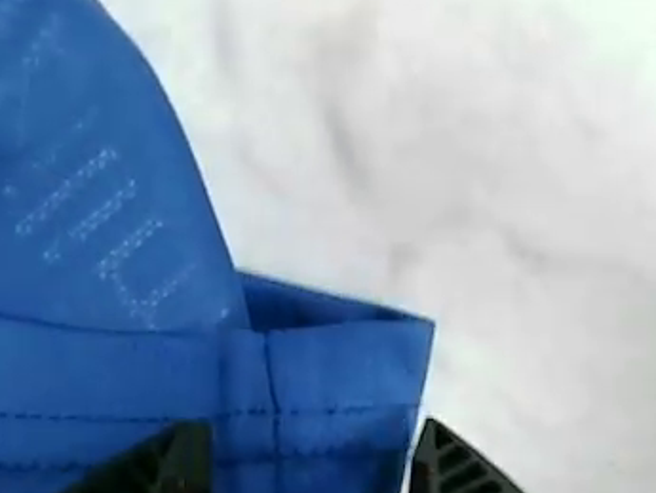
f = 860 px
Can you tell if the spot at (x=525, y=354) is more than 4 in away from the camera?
yep
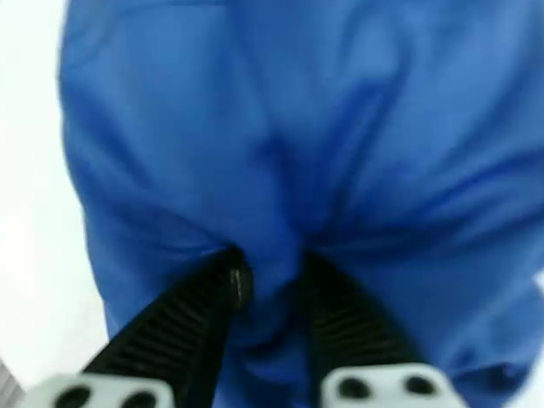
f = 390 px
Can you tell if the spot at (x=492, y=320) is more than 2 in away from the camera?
yep
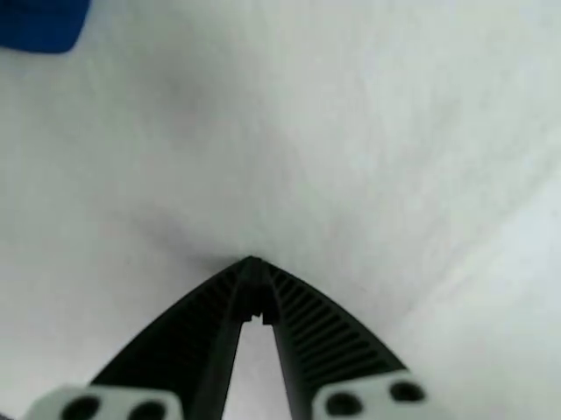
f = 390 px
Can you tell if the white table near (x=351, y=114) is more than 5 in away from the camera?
nope
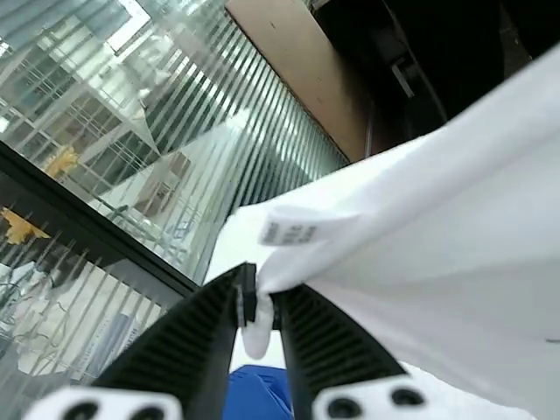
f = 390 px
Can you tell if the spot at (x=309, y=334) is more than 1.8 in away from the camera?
yep
